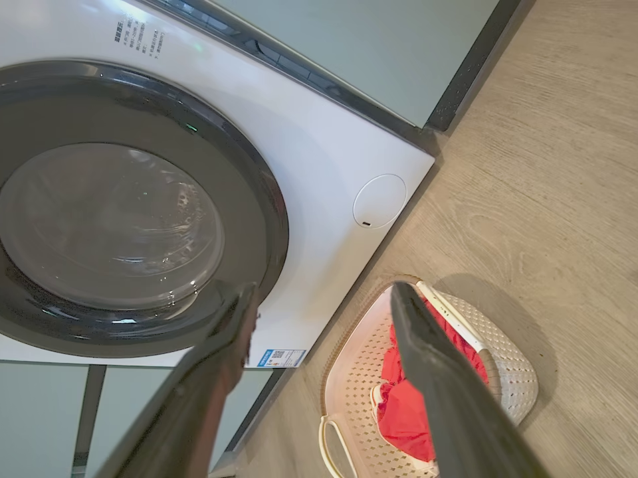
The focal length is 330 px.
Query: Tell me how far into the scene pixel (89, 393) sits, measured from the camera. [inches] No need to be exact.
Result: 26
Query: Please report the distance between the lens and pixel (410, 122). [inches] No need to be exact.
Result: 22
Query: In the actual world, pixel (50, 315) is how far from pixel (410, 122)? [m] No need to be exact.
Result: 0.66
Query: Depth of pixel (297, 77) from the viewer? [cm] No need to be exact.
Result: 46
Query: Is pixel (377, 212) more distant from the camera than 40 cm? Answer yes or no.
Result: Yes.
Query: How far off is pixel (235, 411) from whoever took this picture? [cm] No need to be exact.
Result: 89
